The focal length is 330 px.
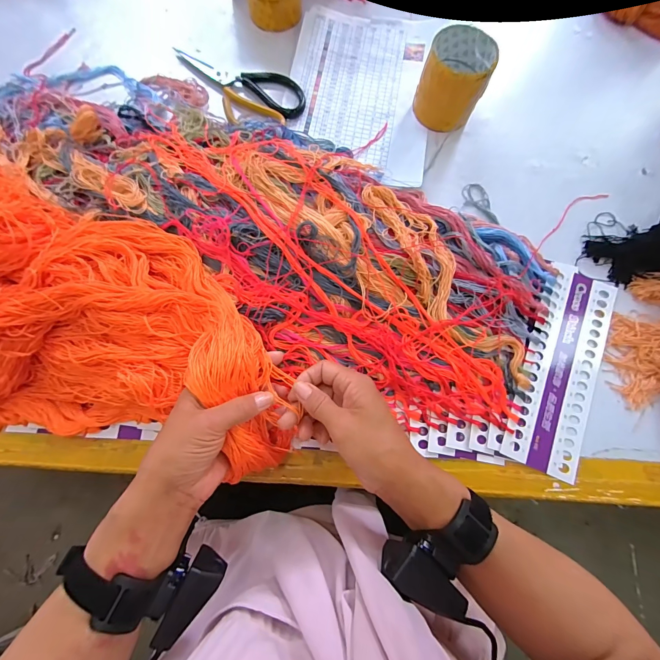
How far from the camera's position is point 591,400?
1.215ft

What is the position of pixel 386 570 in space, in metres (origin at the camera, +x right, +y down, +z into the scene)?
(0.043, 0.181, 0.245)

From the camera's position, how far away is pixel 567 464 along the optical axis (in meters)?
0.352

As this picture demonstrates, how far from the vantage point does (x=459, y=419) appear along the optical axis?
0.356m

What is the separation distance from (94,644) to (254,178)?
1.438 feet

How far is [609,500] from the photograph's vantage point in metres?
0.352

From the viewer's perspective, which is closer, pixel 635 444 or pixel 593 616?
pixel 593 616

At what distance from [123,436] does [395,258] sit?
357 mm

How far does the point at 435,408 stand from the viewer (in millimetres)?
357

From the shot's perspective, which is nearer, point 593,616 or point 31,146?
point 593,616

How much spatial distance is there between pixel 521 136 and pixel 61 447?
27.37 inches

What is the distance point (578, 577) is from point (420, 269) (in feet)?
0.975

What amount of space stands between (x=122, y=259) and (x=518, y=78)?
0.614 metres

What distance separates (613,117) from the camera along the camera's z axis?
0.484 metres

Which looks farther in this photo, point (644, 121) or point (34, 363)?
point (644, 121)

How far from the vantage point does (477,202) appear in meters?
0.428

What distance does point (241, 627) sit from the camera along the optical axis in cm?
23.3

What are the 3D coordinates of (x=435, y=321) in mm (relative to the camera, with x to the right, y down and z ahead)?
(118, -10, 365)

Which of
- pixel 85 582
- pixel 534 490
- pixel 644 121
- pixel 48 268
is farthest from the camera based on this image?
pixel 644 121

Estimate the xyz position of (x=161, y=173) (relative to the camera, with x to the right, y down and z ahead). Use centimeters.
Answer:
(-20.2, -18.7, 39.0)

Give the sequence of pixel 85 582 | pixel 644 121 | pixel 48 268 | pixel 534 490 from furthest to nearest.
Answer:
pixel 644 121 → pixel 534 490 → pixel 48 268 → pixel 85 582

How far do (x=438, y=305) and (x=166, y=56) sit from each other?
535 millimetres

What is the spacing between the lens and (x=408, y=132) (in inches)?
18.07
